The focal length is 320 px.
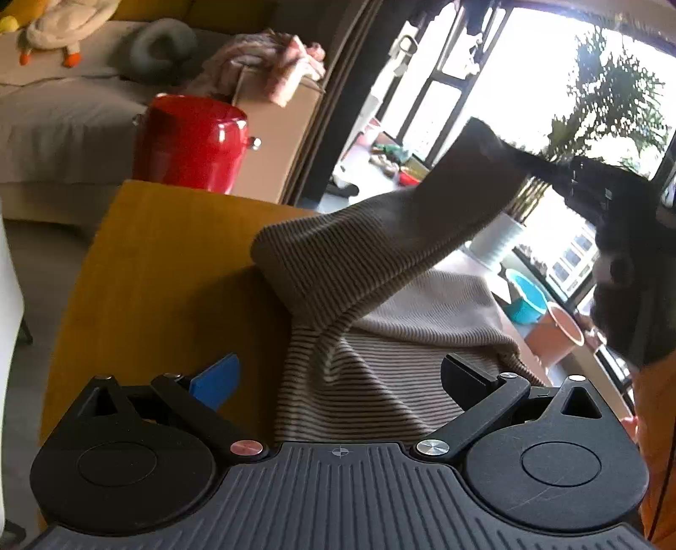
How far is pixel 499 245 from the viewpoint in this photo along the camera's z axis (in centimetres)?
181.7

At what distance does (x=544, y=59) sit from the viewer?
1.683 metres

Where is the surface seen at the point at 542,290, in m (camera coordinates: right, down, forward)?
(1.335, 0.066, 1.776)

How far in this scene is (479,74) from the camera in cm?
230.7

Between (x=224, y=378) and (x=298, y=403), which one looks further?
(x=298, y=403)

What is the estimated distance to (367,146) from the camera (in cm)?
338.0

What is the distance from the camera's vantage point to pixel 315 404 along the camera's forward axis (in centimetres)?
19.5

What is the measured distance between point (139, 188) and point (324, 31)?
3.299ft

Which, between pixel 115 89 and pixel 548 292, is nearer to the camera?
pixel 115 89

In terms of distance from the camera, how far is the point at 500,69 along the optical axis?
210.5 centimetres

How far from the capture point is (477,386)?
0.353 feet

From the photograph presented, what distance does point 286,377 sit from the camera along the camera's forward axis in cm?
19.8

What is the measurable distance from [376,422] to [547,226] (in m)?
2.275

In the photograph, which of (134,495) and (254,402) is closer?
(134,495)

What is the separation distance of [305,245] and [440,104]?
3378mm

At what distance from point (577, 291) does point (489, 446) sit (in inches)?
87.27

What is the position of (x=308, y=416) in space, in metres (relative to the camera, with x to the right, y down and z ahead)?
(-0.020, 0.087, 0.187)

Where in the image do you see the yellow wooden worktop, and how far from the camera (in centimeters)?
(160,270), 24.0 centimeters
